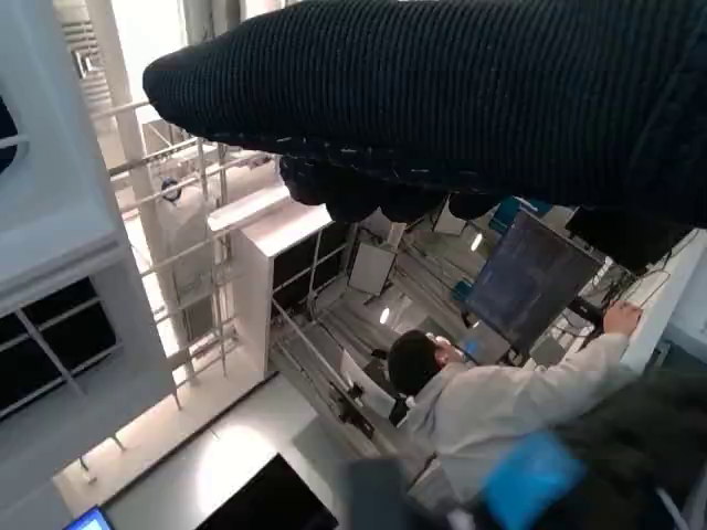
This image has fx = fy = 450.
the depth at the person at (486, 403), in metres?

1.086 metres

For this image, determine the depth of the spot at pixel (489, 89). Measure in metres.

0.059 metres

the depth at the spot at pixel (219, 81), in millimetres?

76 millimetres

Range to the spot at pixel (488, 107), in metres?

0.060 metres

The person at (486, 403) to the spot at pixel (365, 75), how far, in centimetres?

113.5 centimetres

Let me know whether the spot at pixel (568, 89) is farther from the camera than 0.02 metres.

Yep

